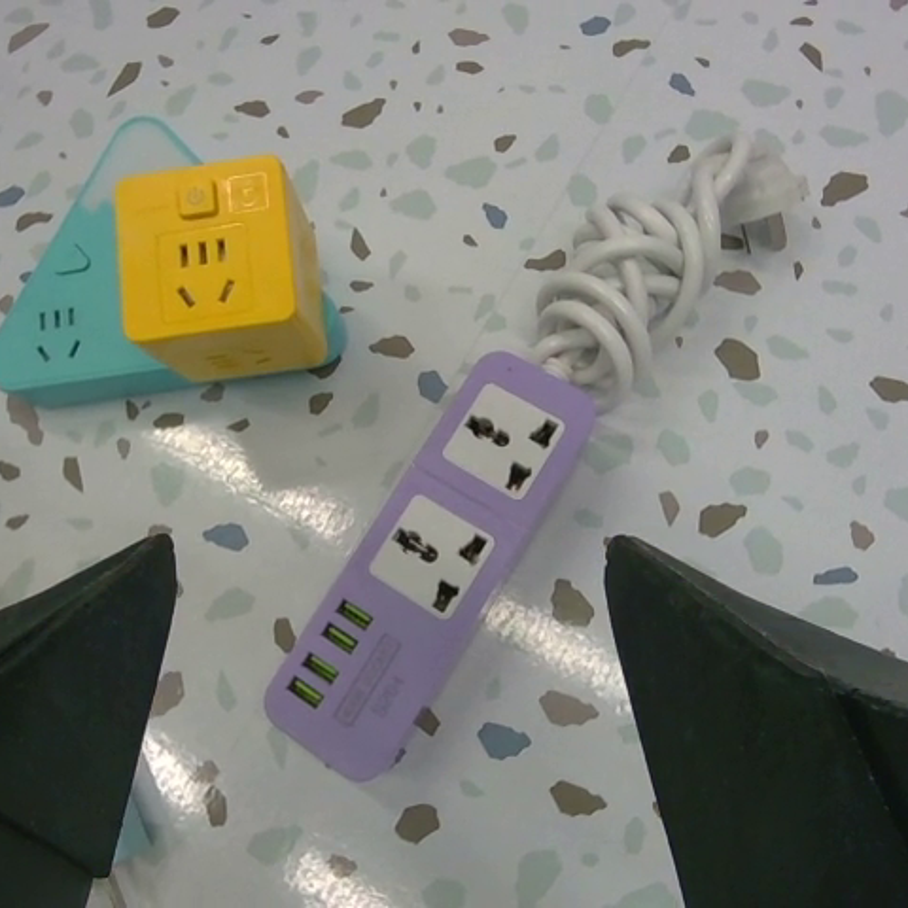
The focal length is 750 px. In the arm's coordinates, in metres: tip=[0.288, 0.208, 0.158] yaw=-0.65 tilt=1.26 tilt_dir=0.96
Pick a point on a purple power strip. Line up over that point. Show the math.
Purple power strip: pixel (383, 644)
Where the gripper would land: (429, 639)
Gap right in the picture ≈ -0.015 m
Gap up in the picture ≈ -0.001 m
Picture right, in the arm's axes = (cos(yaw), sin(yaw)) = (cos(-0.65), sin(-0.65)) = (0.796, -0.605)
Picture up, in the arm's axes = (-sin(yaw), cos(yaw)) = (0.605, 0.796)
Move = gap right × picture right + gap up × picture up = -0.015 × (0.796, -0.605) + (-0.001) × (0.605, 0.796) = (-0.013, 0.008) m
New position = tip + move = (0.288, 0.208) + (-0.013, 0.008) = (0.275, 0.216) m
Distance to move = √((-0.013)² + 0.008²) = 0.015 m
Lined up to begin with (within 0.02 m)? 0.015 < 0.02, so yes
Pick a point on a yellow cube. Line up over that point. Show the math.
Yellow cube: pixel (218, 246)
Where the gripper would land: (429, 639)
Gap right in the picture ≈ -0.063 m
Gap up in the picture ≈ 0.118 m
Picture right, in the arm's axes = (cos(yaw), sin(yaw)) = (cos(-0.65), sin(-0.65)) = (0.796, -0.605)
Picture up, in the arm's axes = (-sin(yaw), cos(yaw)) = (0.605, 0.796)
Move = gap right × picture right + gap up × picture up = -0.063 × (0.796, -0.605) + 0.118 × (0.605, 0.796) = (0.021, 0.132) m
New position = tip + move = (0.288, 0.208) + (0.021, 0.132) = (0.309, 0.340) m
Distance to move = √(0.021² + 0.132²) = 0.134 m
Lined up to begin with (within 0.02 m)? 0.134 ≥ 0.02, so no
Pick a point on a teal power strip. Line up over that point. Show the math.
Teal power strip: pixel (63, 350)
Where the gripper would land: (429, 639)
Gap right in the picture ≈ -0.150 m
Gap up in the picture ≈ 0.118 m
Picture right, in the arm's axes = (cos(yaw), sin(yaw)) = (cos(-0.65), sin(-0.65)) = (0.796, -0.605)
Picture up, in the arm's axes = (-sin(yaw), cos(yaw)) = (0.605, 0.796)
Move = gap right × picture right + gap up × picture up = -0.150 × (0.796, -0.605) + 0.118 × (0.605, 0.796) = (-0.048, 0.185) m
New position = tip + move = (0.288, 0.208) + (-0.048, 0.185) = (0.240, 0.393) m
Distance to move = √((-0.048)² + 0.185²) = 0.191 m
Lined up to begin with (within 0.02 m)? 0.191 ≥ 0.02, so no
